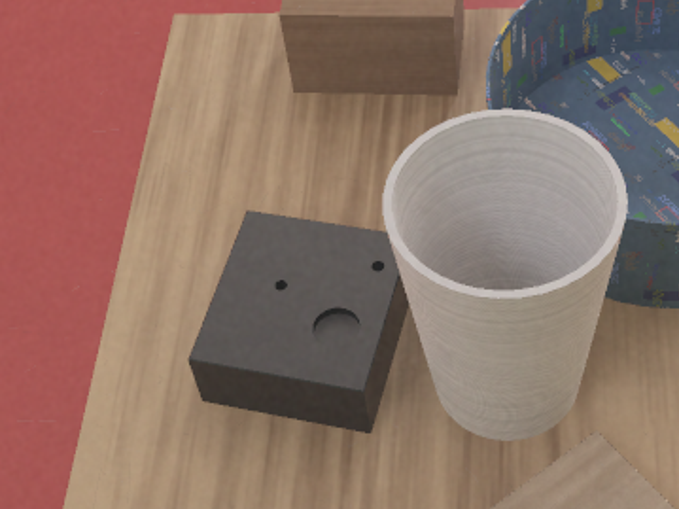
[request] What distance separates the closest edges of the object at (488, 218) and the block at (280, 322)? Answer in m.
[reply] roughly 0.014 metres
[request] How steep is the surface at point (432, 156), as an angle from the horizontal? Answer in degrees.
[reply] roughly 84°
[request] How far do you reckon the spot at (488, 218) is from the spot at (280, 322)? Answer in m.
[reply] roughly 0.088 metres
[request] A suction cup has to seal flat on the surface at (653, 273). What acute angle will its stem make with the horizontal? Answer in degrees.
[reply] roughly 2°
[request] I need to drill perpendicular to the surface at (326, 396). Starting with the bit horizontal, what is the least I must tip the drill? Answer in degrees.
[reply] roughly 0°
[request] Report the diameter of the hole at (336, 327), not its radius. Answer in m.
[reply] roughly 0.018 metres
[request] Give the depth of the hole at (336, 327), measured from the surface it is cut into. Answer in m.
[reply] roughly 0.004 metres
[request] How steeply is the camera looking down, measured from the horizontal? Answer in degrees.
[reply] roughly 53°
